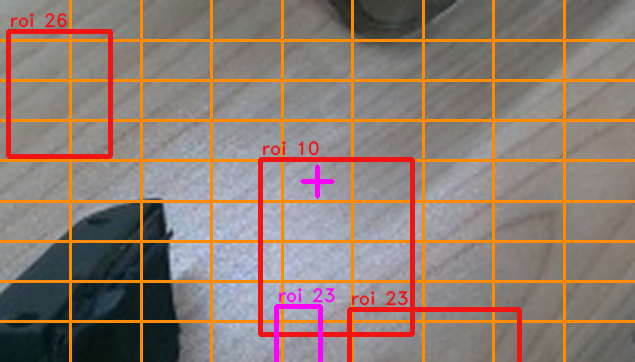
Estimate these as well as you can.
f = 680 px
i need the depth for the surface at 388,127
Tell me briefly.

Maybe 5.0 in.

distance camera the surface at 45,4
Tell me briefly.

Roughly 5.2 in from the viewpoint.

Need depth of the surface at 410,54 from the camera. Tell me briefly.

5.2 in.

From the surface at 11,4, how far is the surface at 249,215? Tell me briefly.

About 2.4 in, straight-line.

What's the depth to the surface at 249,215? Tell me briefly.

Roughly 4.6 in from the viewpoint.

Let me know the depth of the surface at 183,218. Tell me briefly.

Estimated at 4.6 in.

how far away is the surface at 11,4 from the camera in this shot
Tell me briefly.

That's 5.2 in.

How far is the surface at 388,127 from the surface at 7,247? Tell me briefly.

I'd say 2.7 in.

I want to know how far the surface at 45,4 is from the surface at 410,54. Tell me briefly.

It's about 2.7 in.

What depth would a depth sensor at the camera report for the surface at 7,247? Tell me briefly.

4.5 in from the camera.

